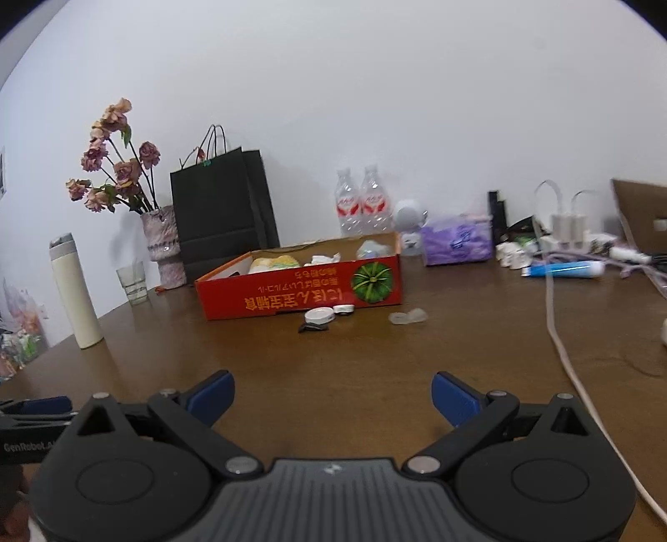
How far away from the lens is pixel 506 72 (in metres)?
0.546

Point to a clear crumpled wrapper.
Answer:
[409, 317]

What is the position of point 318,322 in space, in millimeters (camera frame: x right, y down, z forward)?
(-20, 29, 408)

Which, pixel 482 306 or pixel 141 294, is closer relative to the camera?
pixel 482 306

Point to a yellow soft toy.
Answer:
[275,263]

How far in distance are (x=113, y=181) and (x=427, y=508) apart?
3.872ft

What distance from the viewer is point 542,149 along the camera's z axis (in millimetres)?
602

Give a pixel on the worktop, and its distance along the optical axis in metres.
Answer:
[292, 375], 0.302 metres

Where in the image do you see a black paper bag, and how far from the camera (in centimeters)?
(221, 209), 70.8 centimeters

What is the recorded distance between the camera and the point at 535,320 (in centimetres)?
31.1

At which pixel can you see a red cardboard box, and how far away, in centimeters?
(300, 292), 44.5 centimeters

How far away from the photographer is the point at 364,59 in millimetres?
613

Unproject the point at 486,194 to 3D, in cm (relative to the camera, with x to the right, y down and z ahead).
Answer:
(38.7, -26.6, 68.3)

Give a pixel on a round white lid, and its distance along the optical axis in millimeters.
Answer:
[319,315], 415 millimeters

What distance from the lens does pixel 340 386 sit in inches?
10.77

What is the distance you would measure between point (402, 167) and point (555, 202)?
432 mm

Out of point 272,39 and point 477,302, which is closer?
point 477,302

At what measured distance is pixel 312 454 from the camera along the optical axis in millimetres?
199

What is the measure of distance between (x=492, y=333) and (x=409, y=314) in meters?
0.116

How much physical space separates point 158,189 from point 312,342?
0.829 m

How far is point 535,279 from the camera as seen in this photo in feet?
1.408

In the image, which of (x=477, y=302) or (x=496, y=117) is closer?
(x=477, y=302)

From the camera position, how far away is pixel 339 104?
0.671 meters
